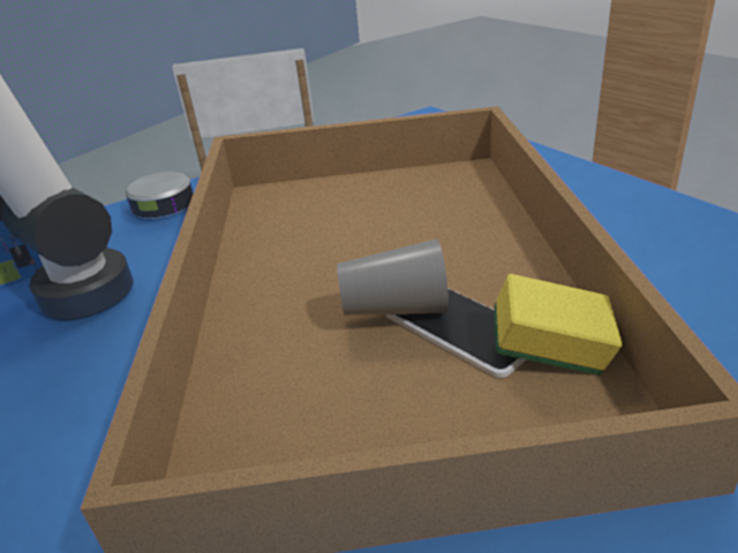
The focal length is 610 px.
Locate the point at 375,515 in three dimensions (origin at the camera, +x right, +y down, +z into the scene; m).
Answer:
(0.004, 0.147, 0.374)

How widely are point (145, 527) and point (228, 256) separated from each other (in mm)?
394

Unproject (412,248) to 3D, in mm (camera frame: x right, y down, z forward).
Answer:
(39, -26, 548)

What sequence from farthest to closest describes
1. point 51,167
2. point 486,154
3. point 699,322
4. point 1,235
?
point 486,154
point 1,235
point 51,167
point 699,322

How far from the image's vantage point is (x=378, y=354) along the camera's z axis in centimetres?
54.3

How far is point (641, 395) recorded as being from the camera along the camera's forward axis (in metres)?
0.473

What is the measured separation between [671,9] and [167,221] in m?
1.524

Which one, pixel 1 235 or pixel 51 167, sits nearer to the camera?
pixel 51 167

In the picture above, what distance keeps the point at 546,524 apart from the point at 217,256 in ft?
1.550

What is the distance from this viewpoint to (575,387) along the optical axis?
487 millimetres

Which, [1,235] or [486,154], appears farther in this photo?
[486,154]

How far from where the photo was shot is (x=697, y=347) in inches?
16.09

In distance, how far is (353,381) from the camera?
51.7 cm

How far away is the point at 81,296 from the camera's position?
0.622 m

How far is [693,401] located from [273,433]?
0.305 metres

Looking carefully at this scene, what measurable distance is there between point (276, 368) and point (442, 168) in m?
0.445

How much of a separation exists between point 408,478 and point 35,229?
1.402 ft

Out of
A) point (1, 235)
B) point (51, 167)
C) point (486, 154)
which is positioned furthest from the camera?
point (486, 154)

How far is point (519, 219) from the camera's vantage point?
0.726m

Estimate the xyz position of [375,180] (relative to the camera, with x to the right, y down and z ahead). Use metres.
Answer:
(0.009, -0.135, 0.856)

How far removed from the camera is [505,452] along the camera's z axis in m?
0.353

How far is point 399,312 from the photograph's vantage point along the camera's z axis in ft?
1.816

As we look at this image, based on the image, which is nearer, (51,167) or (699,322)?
(699,322)
